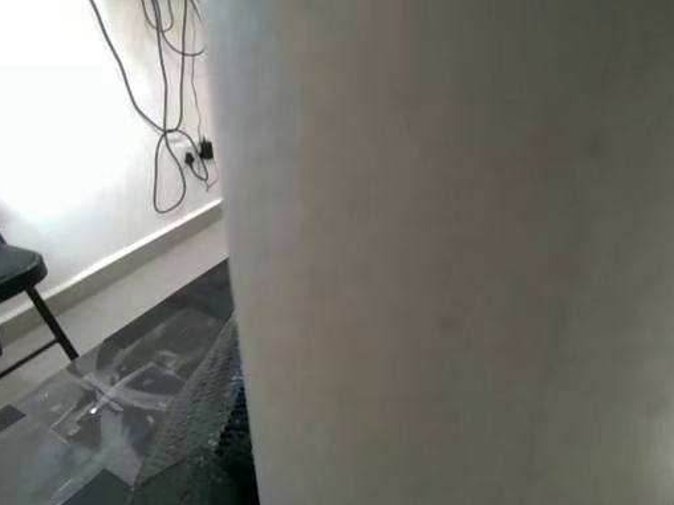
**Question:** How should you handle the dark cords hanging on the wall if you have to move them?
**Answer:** Gently, without pulling on the plugs

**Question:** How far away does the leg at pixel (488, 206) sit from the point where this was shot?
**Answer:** Maybe 1.9 inches.

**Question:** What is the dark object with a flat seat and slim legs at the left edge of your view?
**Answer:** A chair or stool

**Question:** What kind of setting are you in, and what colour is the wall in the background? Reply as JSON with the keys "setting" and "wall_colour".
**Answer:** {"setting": "indoor room", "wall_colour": "white"}

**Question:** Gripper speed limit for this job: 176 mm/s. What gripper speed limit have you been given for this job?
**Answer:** 176 mm/s

